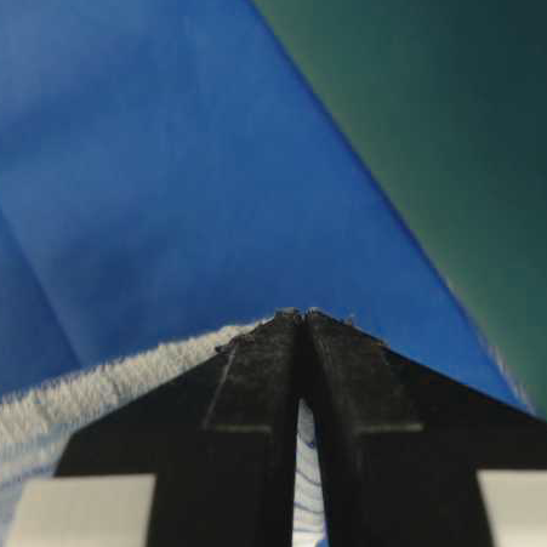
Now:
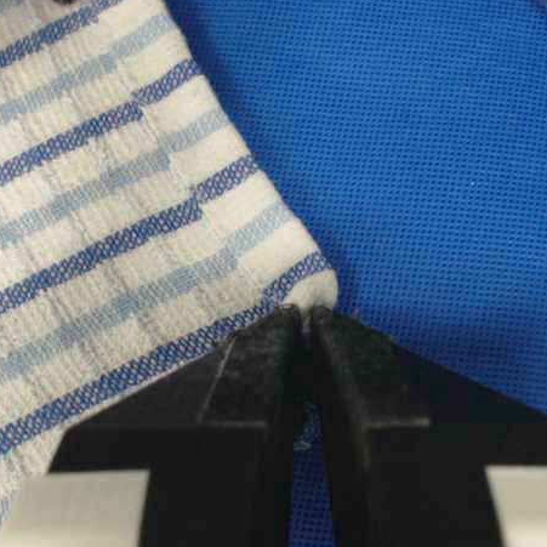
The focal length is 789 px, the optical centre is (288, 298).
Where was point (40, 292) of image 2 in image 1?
out of view
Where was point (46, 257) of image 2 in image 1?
out of view
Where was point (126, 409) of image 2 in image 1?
on the gripper
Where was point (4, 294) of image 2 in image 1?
out of view
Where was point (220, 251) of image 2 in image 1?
out of view
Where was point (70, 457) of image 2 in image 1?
on the gripper
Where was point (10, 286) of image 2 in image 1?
out of view
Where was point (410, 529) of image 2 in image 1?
on the gripper
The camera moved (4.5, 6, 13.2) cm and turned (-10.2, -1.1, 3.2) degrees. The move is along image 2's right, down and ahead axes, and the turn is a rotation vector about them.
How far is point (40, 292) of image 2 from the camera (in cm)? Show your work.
Same point in image 1: out of view, so can't triangulate
Estimated depth: about 17.2 cm
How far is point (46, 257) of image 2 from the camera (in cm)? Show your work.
Same point in image 1: out of view, so can't triangulate
Estimated depth: about 17.3 cm
